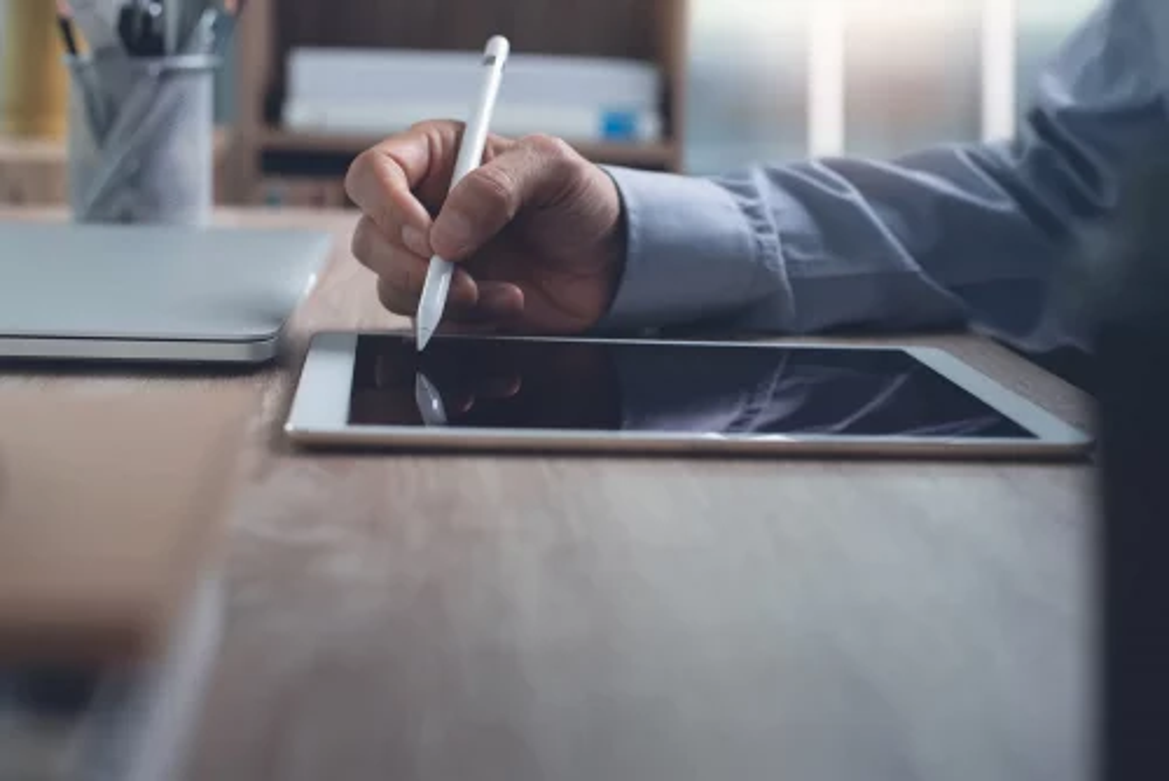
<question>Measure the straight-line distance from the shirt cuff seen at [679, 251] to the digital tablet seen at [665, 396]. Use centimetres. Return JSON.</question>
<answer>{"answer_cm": 17.9}</answer>
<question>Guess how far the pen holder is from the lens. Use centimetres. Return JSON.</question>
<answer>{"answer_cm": 118.7}</answer>
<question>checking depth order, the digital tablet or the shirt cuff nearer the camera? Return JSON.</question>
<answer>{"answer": "digital tablet"}</answer>
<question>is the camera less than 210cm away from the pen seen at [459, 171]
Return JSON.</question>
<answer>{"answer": true}</answer>
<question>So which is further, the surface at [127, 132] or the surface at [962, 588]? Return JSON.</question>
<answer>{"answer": "surface at [127, 132]"}</answer>
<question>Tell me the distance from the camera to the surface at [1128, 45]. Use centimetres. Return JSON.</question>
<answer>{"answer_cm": 104.1}</answer>
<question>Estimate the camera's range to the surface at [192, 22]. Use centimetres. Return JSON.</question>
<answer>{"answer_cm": 119.6}</answer>
